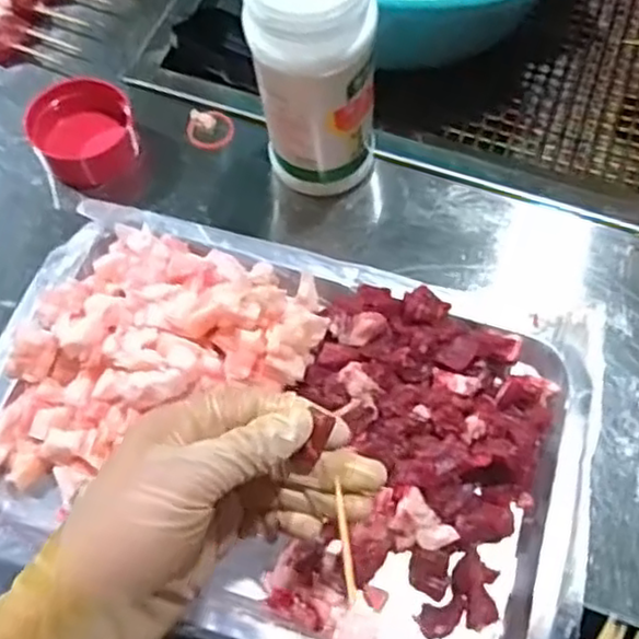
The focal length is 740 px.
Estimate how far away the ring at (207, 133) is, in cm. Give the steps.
Opposite edges: (185, 131), (235, 131)
Physical size ~ 3.3 cm
Apparent size = 235 - 185 = 50 px
Distance = focal length * physical size / apparent size = 740 * 3.3 / 50 = 48.8 cm
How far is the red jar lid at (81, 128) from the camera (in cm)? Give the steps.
Opposite edges: (24, 134), (138, 135)
Physical size ~ 7.4 cm
Apparent size = sqrt((138 - 24)**2 + (135 - 134)**2) = 114 px
Distance = focal length * physical size / apparent size = 740 * 7.4 / 114 = 48.0 cm
